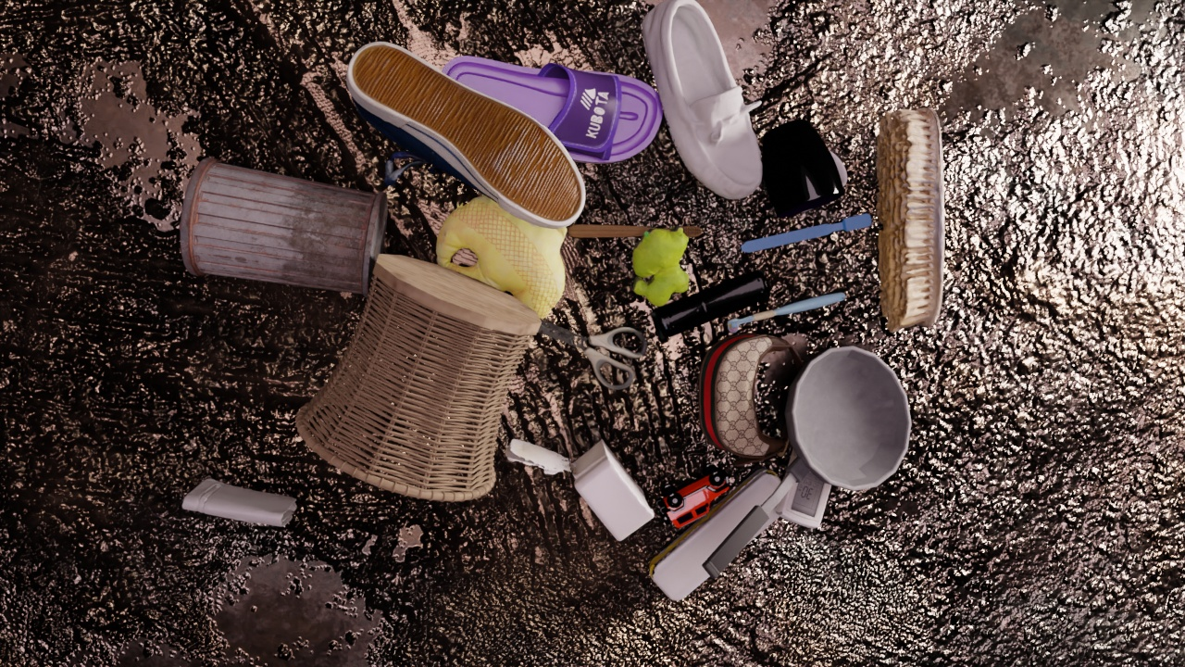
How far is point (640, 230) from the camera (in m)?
1.037
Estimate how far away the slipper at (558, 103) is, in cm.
98.3
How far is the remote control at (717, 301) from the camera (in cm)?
106.3
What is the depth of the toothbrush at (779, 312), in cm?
107.5
